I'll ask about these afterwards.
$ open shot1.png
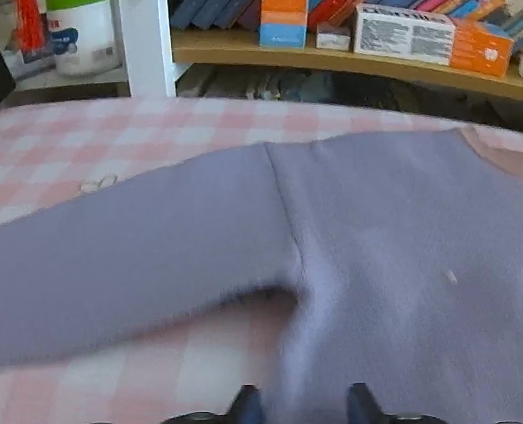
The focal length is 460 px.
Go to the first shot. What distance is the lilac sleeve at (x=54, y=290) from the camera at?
The lilac sleeve at (x=54, y=290) appears at a camera distance of 22.2 cm.
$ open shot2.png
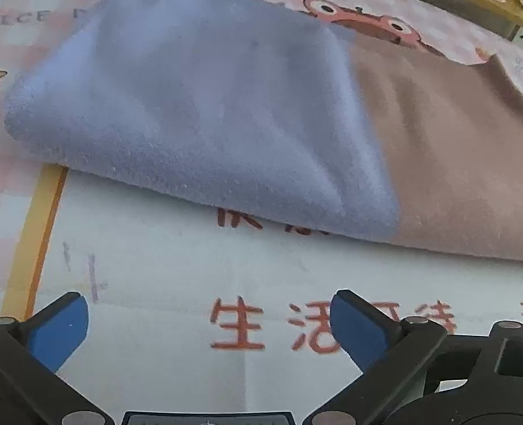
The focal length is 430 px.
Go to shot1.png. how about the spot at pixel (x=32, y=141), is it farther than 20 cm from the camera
yes
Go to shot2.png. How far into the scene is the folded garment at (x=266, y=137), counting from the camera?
The folded garment at (x=266, y=137) sits 20.9 cm from the camera.
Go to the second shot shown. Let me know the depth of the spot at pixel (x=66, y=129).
As far as I can tell, the spot at pixel (x=66, y=129) is 17.2 cm from the camera.
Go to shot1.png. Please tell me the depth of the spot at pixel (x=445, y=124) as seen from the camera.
Looking through the camera, the spot at pixel (x=445, y=124) is about 37.3 cm away.
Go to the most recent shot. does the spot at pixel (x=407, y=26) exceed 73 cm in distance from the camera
no
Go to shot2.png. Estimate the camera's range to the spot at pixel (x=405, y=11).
The camera is separated from the spot at pixel (x=405, y=11) by 46.3 cm.
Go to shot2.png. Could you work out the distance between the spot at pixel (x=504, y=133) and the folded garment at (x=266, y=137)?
The vector from the spot at pixel (x=504, y=133) to the folded garment at (x=266, y=137) has a length of 21.2 cm.
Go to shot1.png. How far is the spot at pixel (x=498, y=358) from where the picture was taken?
The spot at pixel (x=498, y=358) sits 17.2 cm from the camera.
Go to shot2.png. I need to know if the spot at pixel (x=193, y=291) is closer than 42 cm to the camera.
yes
